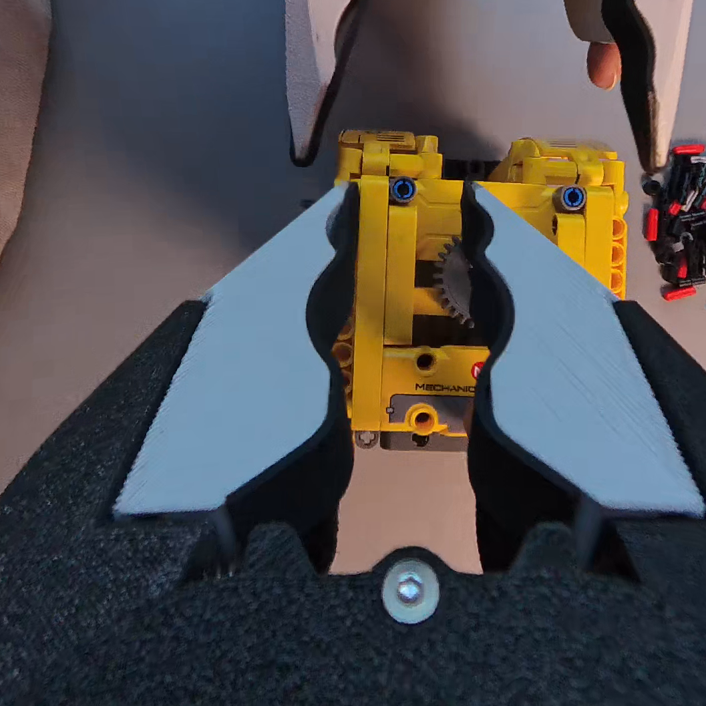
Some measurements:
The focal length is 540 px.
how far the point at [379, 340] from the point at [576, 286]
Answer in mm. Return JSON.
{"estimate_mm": 67}
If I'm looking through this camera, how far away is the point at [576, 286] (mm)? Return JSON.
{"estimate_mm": 93}
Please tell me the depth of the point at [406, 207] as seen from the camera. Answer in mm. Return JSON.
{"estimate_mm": 142}
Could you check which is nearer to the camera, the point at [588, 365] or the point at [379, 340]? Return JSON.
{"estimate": "point at [588, 365]"}
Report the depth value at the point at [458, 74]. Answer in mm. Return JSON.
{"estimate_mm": 240}
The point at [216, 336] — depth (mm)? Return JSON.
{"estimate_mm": 91}
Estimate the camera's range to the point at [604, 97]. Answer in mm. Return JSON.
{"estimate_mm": 243}
